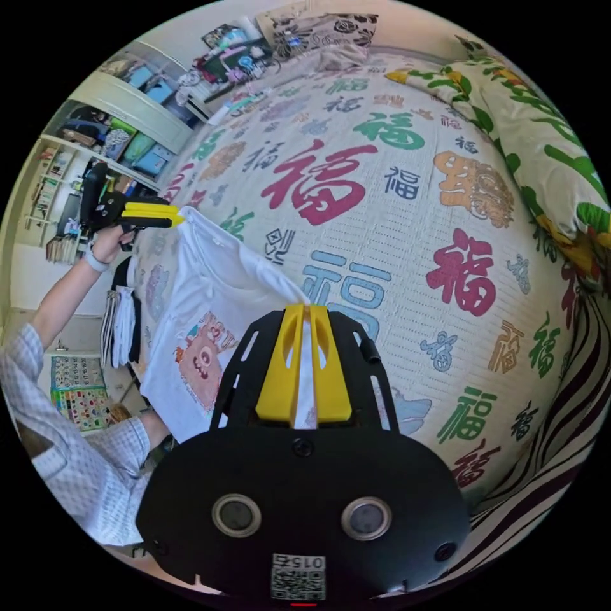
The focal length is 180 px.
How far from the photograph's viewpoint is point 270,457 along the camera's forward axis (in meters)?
0.041

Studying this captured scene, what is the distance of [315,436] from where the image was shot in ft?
0.155
